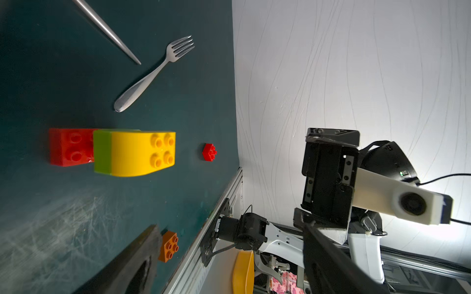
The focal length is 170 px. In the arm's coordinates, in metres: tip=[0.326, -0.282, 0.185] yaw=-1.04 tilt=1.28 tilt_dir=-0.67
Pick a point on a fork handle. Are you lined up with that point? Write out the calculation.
Fork handle: pixel (130, 96)
Going straight down, the gripper lands at: (49, 194)
Error right in the image ≈ 0.086 m
Error up in the image ≈ 0.092 m
Image right, in the arm's axes = (cos(yaw), sin(yaw)) = (cos(-1.04), sin(-1.04)) = (0.506, -0.862)
Image up, in the arm's axes = (-sin(yaw), cos(yaw)) = (0.862, 0.506)
Move = error right × image right + error up × image up = 0.086 × (0.506, -0.862) + 0.092 × (0.862, 0.506) = (0.123, -0.028) m
Target = tip + move = (0.326, -0.282) + (0.123, -0.028) = (0.449, -0.310) m
Length of the move = √(0.123² + (-0.028)²) = 0.126 m
Lined up (within 0.02 m)? 0.126 ≥ 0.02, so no
